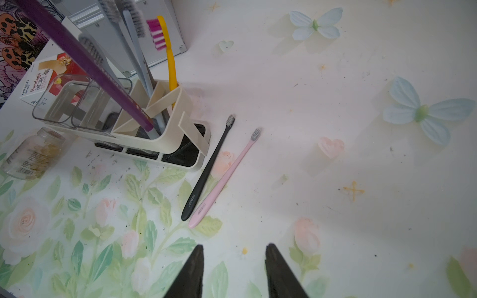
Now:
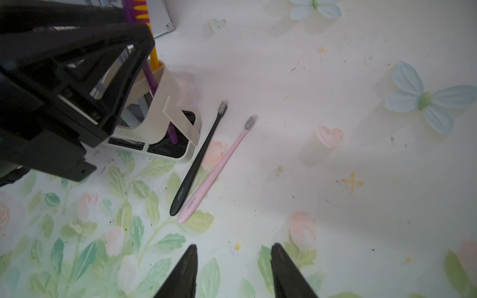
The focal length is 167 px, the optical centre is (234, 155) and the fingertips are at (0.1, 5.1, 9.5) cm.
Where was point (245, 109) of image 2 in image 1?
[251, 122]
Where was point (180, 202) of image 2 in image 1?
[191, 208]
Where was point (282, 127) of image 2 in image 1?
[286, 138]
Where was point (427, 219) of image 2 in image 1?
[427, 226]
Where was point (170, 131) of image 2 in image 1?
[183, 142]
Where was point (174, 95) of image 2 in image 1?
[188, 111]
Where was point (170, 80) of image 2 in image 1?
[185, 97]
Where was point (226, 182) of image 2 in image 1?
[234, 189]
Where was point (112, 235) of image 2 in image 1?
[128, 238]
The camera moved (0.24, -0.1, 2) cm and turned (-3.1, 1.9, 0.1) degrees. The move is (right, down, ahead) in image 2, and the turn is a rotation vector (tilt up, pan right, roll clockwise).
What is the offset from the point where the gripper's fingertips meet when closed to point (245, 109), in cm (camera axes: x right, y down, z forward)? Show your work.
In image 1: (251, 122)
Lens distortion: small
Corrected for the turn = (251, 122) rotated by (3.1, -1.9, -0.1) degrees = (246, 113)
Shift in y = 113 - 109 = 4 px, too small to triangulate
Depth ≈ 28.1 cm
Right of the camera ≈ 1.9 cm
Down from the camera ≈ -7.2 cm
From the fingertips = (right, down, depth) - fingertips = (1.9, -7.2, 28.1) - (0.1, 5.1, 9.5) = (1.8, -12.3, 18.6) cm
Between the fingers? no
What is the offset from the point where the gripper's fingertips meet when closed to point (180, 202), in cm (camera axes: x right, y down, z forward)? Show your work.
In image 1: (191, 208)
Lens distortion: small
Corrected for the turn = (191, 208) rotated by (3.1, -1.9, -0.1) degrees = (186, 199)
Shift in x = 186 - 180 = 6 px, too small to triangulate
Depth ≈ 24.6 cm
Right of the camera ≈ -7.9 cm
Down from the camera ≈ 6.5 cm
From the fingertips = (right, down, depth) - fingertips = (-7.9, 6.5, 24.6) - (0.1, 5.1, 9.5) = (-8.0, 1.4, 15.1) cm
Between the fingers? no
